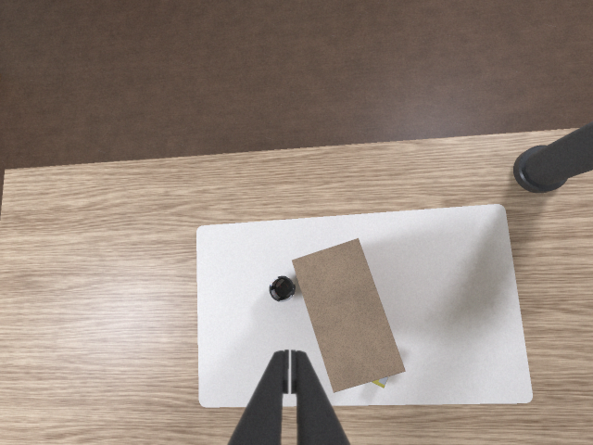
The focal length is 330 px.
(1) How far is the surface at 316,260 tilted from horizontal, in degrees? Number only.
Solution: 0
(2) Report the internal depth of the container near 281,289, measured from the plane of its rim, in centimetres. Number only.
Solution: 3.7
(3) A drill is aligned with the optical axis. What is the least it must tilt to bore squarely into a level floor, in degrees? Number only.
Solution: 10
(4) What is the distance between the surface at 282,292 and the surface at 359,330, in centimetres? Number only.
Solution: 27.0
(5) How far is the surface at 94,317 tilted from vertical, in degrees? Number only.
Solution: 90
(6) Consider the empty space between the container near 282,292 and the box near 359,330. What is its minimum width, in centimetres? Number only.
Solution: 3.3
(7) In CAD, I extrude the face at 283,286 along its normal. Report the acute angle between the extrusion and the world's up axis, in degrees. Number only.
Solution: 0
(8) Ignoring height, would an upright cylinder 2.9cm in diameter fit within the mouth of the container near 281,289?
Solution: yes
